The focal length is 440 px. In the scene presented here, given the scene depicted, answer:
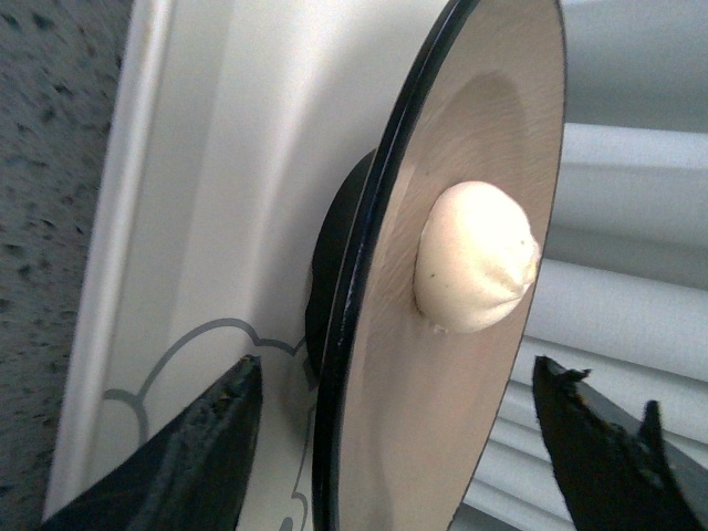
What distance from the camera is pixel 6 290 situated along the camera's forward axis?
0.244 feet

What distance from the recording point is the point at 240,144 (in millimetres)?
110

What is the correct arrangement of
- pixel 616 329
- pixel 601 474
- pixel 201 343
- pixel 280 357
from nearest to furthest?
pixel 601 474
pixel 201 343
pixel 280 357
pixel 616 329

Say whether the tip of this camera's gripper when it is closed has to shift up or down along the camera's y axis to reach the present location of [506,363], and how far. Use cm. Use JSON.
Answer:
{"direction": "down", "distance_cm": 3.3}

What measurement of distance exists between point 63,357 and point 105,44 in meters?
0.06

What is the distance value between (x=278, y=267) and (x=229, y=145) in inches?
1.58

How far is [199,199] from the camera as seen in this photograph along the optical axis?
102 mm

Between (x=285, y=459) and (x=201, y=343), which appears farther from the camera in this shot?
(x=285, y=459)

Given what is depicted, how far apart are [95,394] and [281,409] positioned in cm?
7.5

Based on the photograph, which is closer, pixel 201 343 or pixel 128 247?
pixel 128 247

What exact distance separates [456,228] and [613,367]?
0.23m

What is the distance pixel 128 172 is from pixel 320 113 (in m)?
0.07

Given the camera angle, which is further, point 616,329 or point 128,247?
point 616,329

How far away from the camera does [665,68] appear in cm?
32.2

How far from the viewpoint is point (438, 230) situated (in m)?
0.15

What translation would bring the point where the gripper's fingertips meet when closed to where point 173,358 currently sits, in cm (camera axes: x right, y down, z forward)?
(-5.1, -0.2, 0.3)

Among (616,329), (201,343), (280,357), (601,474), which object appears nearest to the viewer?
(601,474)

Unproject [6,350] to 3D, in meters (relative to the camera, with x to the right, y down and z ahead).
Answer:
(-0.061, 0.014, 0.076)

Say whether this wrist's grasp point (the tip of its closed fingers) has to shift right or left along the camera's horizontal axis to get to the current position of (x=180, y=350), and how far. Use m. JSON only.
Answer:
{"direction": "left", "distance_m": 0.049}

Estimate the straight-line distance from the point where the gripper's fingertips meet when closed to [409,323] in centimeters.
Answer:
6.7

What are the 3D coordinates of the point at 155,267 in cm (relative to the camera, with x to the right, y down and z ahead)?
(-4.3, -0.1, 9.4)

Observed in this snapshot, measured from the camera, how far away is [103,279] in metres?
0.08

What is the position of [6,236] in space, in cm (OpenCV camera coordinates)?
(-5.8, -0.6, 7.3)

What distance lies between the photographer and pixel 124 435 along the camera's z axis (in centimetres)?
9.6

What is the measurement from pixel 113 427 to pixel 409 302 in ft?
0.33

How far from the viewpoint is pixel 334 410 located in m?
0.08

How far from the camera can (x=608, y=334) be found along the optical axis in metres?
0.31
